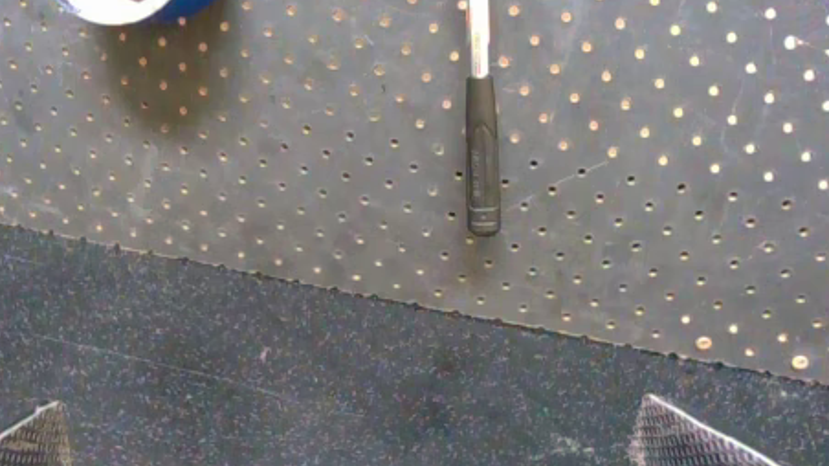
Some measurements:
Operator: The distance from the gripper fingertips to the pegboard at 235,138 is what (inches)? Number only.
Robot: 11.2
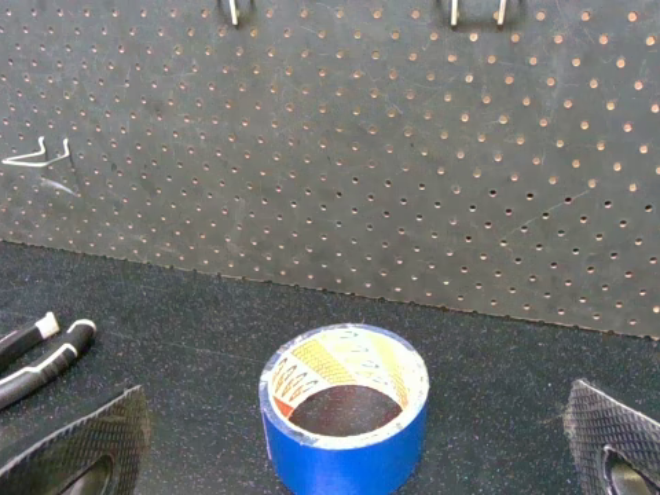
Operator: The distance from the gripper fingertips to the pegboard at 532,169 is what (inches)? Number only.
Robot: 10.2
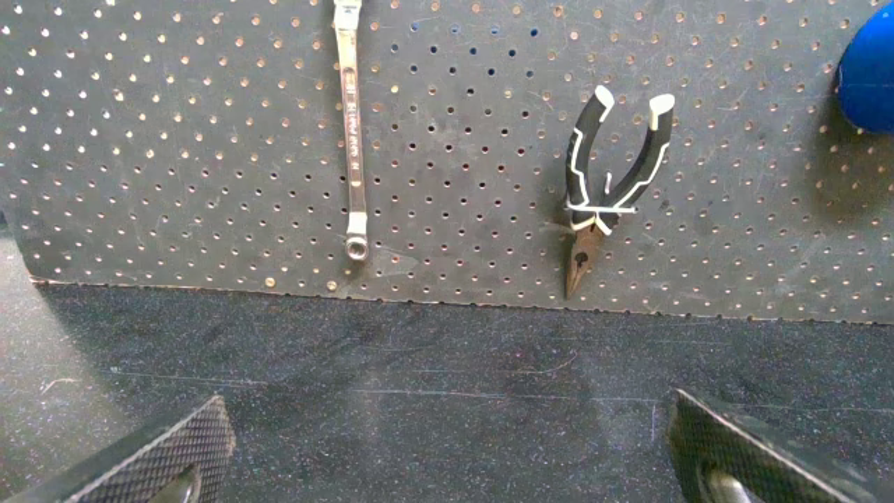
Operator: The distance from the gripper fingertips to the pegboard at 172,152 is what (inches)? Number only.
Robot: 12.8
